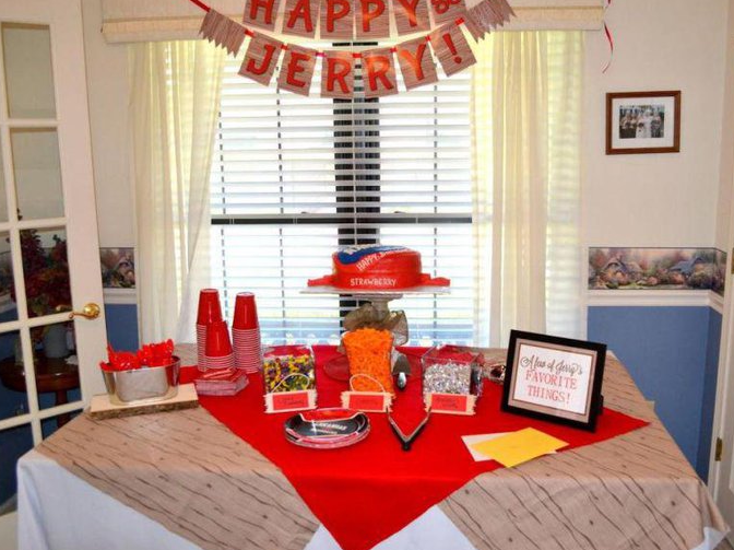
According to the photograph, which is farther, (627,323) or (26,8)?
(627,323)

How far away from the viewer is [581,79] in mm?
2898

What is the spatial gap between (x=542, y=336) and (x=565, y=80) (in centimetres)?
156

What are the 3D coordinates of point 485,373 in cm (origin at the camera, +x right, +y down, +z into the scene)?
(37, 31, 211)

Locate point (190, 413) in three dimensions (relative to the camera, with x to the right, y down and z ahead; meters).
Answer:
(-0.49, 0.38, 1.85)

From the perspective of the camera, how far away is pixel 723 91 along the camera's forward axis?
2869 millimetres

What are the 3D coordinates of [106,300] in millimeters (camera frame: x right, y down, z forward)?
(-1296, 125, 3313)

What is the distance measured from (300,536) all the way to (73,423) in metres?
0.73

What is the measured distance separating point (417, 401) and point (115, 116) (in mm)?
2145

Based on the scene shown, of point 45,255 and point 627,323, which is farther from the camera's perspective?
point 627,323

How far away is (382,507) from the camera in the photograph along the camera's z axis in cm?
151

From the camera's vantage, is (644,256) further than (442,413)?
Yes

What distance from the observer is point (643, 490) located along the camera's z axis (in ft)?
4.83

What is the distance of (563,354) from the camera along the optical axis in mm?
1738

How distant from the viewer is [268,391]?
1878 millimetres

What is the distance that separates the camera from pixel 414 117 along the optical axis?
317 centimetres

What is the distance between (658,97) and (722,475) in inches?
63.0

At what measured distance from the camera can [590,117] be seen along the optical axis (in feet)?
9.70

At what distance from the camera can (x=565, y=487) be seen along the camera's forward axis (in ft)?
4.88

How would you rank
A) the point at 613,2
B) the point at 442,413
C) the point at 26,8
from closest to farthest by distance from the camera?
the point at 442,413 → the point at 26,8 → the point at 613,2

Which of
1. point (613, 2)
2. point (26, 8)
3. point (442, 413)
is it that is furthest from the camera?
point (613, 2)

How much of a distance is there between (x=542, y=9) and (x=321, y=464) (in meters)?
2.16

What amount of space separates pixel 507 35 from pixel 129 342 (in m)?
2.30
